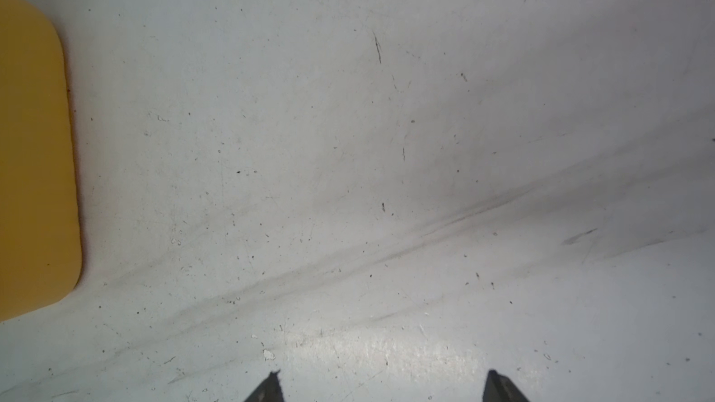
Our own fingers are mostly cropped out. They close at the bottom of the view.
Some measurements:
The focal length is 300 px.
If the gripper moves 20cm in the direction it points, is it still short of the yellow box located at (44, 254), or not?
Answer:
nope
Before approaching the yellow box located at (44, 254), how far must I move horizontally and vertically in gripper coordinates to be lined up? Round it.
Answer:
You'd move 25cm left and 3cm down.
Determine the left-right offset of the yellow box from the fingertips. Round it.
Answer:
It's 25cm left.
